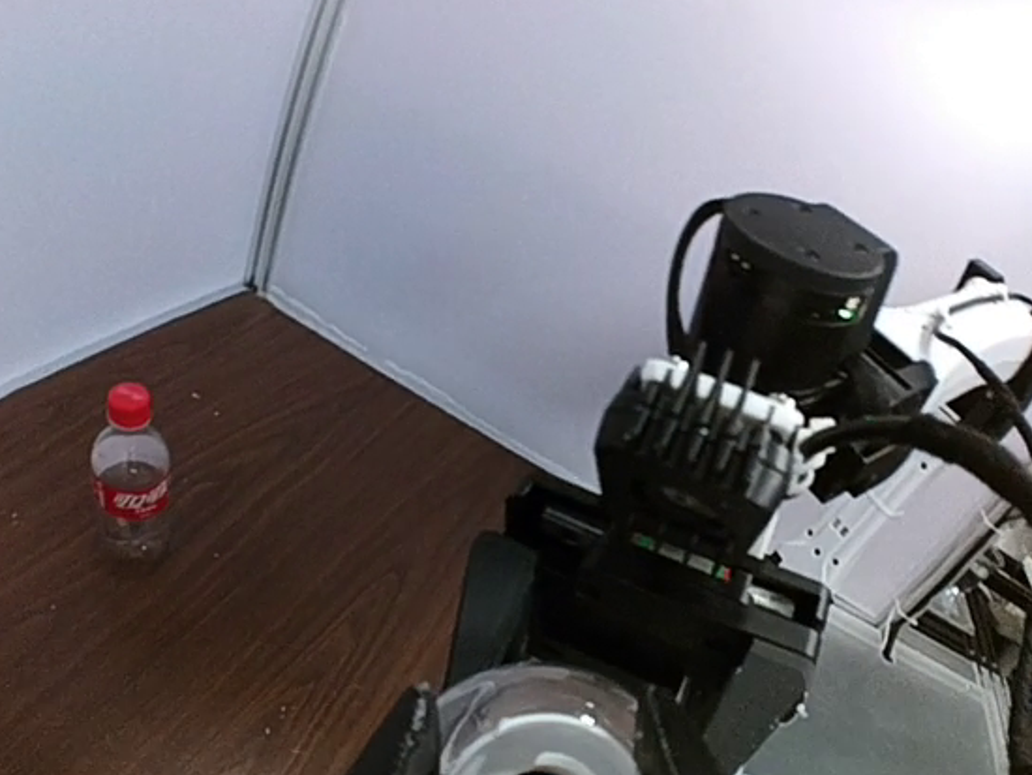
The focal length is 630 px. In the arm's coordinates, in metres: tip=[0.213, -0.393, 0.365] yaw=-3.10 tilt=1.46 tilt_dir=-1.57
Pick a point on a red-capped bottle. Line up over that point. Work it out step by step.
Red-capped bottle: pixel (134, 479)
Going straight down, the gripper lands at: (537, 718)
Error right in the image ≈ -0.204 m
Error up in the image ≈ 0.240 m
Image right, in the arm's axes = (cos(yaw), sin(yaw)) = (cos(-3.10), sin(-3.10)) = (-0.999, -0.042)
Image up, in the arm's axes = (-sin(yaw), cos(yaw)) = (0.042, -0.999)
Move = error right × image right + error up × image up = -0.204 × (-0.999, -0.042) + 0.240 × (0.042, -0.999) = (0.214, -0.231) m
Goal = tip + move = (0.213, -0.393) + (0.214, -0.231) = (0.427, -0.624) m
Length of the move = √(0.214² + (-0.231)²) = 0.315 m
Lined up to begin with (within 0.02 m)? 0.315 ≥ 0.02, so no
